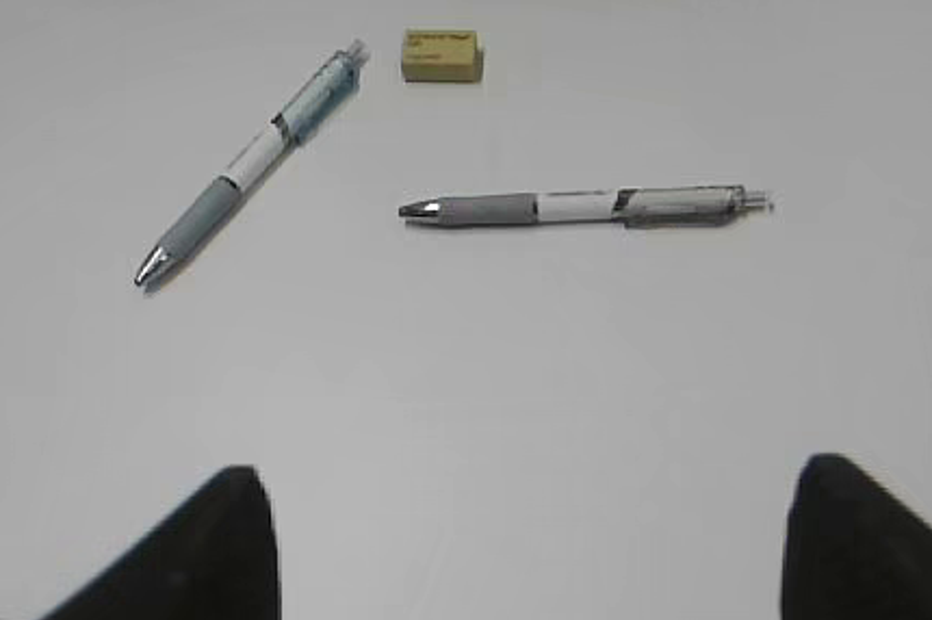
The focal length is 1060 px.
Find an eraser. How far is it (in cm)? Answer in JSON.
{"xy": [438, 57], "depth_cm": 45.5}
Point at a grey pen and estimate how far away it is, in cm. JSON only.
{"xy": [332, 85], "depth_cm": 45.1}
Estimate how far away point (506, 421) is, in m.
0.370
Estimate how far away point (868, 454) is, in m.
0.362
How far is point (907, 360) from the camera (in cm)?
38.2
